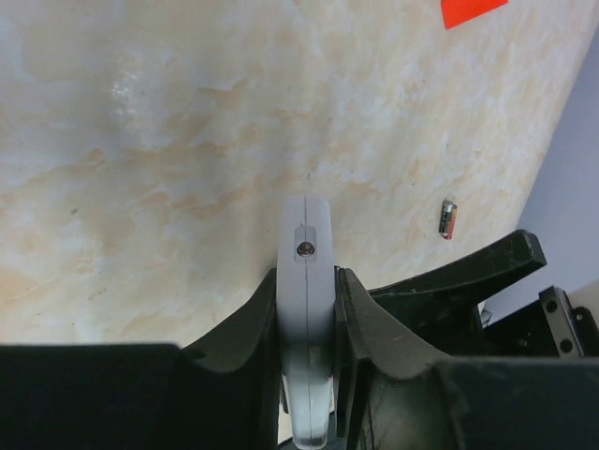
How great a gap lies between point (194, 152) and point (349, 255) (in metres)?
0.18

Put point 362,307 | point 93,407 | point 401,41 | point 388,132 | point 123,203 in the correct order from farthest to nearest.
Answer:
point 388,132
point 401,41
point 123,203
point 362,307
point 93,407

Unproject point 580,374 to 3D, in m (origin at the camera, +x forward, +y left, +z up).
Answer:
(0.034, -0.025, -0.013)

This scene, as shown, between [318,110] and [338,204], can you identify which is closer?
[318,110]

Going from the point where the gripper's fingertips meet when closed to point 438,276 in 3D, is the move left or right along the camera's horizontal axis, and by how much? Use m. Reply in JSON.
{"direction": "right", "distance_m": 0.069}

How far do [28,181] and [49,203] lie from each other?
12mm

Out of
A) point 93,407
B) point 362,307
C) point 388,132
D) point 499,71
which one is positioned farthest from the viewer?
point 499,71

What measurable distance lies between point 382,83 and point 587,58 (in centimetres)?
58.4

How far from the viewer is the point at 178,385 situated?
0.129 feet

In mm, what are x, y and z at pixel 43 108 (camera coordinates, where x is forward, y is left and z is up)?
(154, 96, 44)

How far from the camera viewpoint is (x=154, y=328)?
23.1 centimetres

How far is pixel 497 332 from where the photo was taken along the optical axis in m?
0.22

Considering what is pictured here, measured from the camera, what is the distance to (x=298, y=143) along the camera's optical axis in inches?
9.98

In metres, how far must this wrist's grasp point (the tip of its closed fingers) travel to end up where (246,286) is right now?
0.13

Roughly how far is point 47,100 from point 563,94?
2.284 ft

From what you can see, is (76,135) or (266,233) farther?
(266,233)

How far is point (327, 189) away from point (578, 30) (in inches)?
20.21

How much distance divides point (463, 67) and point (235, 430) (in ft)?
1.25

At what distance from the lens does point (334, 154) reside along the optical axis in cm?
28.2

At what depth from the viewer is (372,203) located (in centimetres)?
33.9

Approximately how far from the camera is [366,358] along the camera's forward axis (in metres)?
0.08

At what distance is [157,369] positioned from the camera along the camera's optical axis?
35 millimetres

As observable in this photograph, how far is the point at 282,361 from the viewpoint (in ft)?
0.39

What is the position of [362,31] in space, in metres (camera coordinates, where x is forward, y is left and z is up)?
(0.255, -0.040, 0.123)

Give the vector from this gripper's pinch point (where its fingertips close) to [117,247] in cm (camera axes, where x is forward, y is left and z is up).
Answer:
(4.7, 9.2, 0.8)

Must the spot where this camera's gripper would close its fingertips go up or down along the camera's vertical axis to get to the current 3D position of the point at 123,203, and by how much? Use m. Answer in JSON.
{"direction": "up", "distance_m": 0.029}

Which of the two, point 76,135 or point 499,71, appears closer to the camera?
point 76,135
